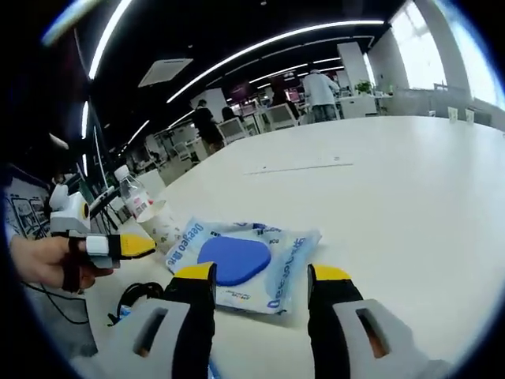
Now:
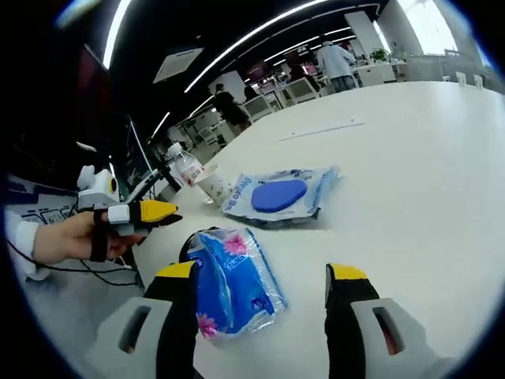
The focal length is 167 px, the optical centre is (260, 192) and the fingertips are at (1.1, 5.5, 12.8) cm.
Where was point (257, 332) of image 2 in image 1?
out of view
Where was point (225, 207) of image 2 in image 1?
[169, 259]
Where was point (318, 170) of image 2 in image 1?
[289, 232]
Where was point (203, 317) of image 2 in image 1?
out of view
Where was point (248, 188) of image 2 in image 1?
[197, 238]
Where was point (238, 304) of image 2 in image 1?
out of view
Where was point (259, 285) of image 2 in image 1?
out of view
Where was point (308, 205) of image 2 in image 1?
[270, 292]
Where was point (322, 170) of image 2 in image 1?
[295, 235]
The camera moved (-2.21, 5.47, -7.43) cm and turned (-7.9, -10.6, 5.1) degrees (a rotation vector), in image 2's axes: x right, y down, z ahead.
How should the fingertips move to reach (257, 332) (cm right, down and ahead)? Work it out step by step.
In image 1: out of view, so can't triangulate
Estimated depth ~ 12.5 cm
Right of the camera ~ -0.3 cm
Down from the camera ~ 14.4 cm
From the fingertips = (right, down, depth) - fingertips = (-0.3, 14.4, 12.5) - (1.1, 5.5, 12.8) = (-1.4, 8.9, -0.3) cm
Would closing now pinch that exact spot? no
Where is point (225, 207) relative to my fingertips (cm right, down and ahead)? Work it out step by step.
In image 1: (169, 259)
Lens distortion: too large to triangulate
Estimated depth ~ 33.1 cm
Right of the camera ~ -7.1 cm
Down from the camera ~ 3.0 cm
From the fingertips = (right, down, depth) - fingertips = (-7.1, 3.0, 33.1) - (1.1, 5.5, 12.8) = (-8.2, -2.5, 20.3) cm
Would closing now pinch that exact spot? no
